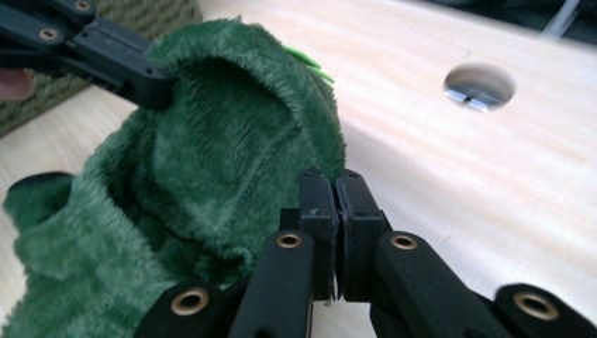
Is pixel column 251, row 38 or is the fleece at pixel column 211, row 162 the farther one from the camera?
The fleece at pixel column 211, row 162.

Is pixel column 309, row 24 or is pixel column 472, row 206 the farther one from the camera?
Pixel column 309, row 24.

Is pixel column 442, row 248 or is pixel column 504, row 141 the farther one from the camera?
Pixel column 504, row 141.

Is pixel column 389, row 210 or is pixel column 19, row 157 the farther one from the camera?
Pixel column 19, row 157.

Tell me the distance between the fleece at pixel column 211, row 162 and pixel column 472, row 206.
15.2 cm.

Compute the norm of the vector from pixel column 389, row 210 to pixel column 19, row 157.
30.7 cm.

